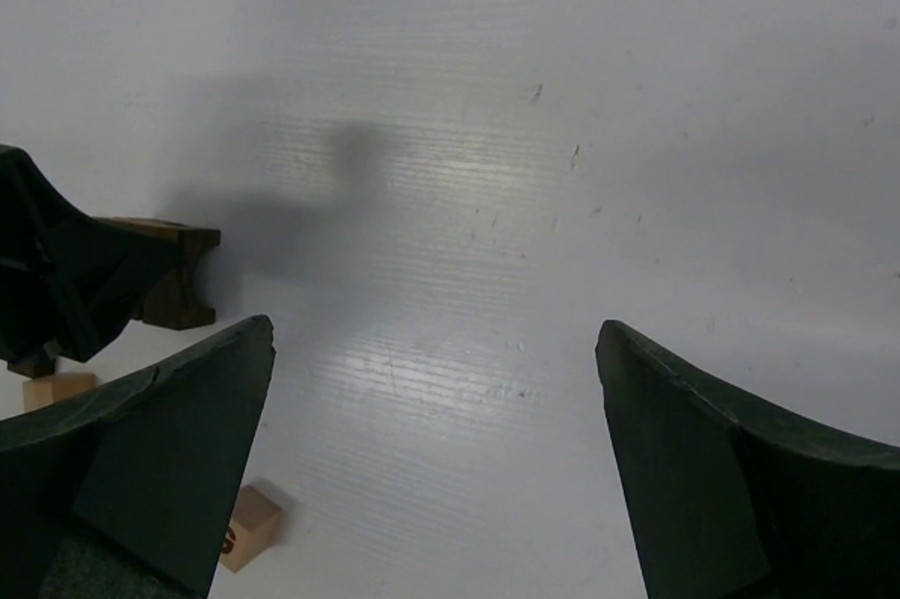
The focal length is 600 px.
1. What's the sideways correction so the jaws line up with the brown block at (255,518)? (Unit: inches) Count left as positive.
4.3
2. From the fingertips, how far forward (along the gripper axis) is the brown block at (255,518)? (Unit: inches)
0.8
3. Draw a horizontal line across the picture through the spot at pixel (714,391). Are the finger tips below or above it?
above
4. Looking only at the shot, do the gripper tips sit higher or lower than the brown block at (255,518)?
higher
